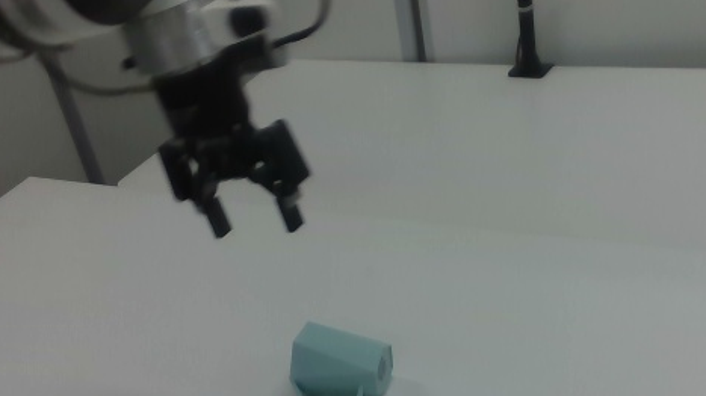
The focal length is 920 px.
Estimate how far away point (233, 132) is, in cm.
81.9
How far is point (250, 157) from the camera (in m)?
0.832
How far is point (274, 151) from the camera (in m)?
0.808
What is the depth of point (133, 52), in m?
0.781
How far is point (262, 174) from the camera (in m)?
0.828
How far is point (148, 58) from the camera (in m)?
0.774
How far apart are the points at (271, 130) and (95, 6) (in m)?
0.185
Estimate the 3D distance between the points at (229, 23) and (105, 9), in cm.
12.7
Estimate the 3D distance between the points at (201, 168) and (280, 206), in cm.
8.4
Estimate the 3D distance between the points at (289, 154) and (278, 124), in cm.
2.8
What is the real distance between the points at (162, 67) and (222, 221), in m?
0.181
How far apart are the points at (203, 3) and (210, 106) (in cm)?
8.6
